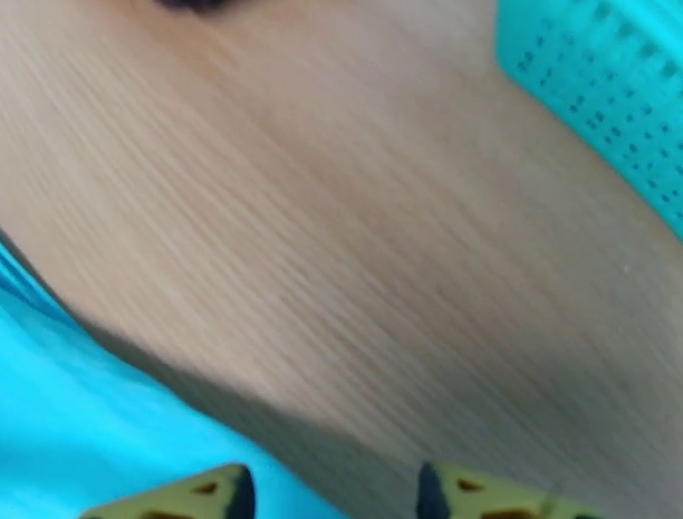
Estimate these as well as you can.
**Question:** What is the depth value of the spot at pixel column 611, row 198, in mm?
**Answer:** 204 mm or so.

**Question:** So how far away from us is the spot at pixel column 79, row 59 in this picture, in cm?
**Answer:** That's 20.8 cm.

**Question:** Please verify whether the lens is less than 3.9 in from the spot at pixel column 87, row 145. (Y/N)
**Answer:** N

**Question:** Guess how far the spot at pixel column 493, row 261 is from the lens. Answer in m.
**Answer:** The camera is 0.192 m from the spot at pixel column 493, row 261.

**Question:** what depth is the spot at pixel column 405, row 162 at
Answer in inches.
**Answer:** Approximately 7.9 in.

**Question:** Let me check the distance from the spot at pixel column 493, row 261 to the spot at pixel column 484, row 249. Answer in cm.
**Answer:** It's about 0.6 cm.

